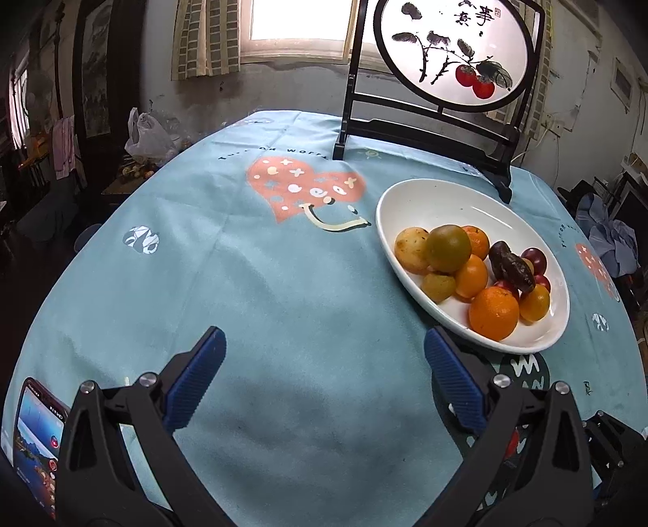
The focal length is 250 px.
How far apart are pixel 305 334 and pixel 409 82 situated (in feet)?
1.473

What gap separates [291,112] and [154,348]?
2.036 ft

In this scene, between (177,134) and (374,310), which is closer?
(374,310)

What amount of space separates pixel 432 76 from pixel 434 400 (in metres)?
0.482

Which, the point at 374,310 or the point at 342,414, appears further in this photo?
the point at 374,310

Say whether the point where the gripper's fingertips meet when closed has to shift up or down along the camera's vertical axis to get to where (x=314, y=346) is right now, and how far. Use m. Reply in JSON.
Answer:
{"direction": "down", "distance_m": 0.028}

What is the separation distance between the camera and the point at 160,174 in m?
0.291

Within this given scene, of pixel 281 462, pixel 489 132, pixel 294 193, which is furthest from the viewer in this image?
pixel 489 132

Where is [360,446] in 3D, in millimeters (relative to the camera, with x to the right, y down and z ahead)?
(23, 118, 121)

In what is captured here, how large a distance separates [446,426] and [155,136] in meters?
1.184

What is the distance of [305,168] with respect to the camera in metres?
0.331

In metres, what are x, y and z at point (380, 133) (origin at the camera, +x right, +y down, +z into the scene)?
(0.107, -0.233, 0.421)

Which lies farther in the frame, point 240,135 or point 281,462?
point 240,135

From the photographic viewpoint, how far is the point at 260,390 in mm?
141

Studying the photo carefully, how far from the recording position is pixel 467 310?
7.63 inches

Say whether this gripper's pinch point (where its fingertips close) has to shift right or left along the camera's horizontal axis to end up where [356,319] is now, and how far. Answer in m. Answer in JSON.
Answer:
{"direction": "right", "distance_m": 0.025}

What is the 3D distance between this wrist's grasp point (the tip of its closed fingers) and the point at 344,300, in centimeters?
6.9

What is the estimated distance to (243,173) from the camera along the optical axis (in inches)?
11.76

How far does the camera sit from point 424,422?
0.133m

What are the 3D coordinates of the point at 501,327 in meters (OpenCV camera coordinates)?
(0.137, 0.054, 0.151)

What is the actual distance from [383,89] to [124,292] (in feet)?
3.564

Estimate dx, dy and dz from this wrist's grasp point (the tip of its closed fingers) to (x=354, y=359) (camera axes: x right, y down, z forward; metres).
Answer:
(0.021, 0.037, 0.034)

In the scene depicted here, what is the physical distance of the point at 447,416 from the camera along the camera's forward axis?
0.444 ft

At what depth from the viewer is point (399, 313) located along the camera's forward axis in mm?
192

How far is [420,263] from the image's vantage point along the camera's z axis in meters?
0.203

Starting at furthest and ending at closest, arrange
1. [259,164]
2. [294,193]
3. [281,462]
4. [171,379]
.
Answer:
[259,164] → [294,193] → [281,462] → [171,379]

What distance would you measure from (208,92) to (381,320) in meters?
1.274
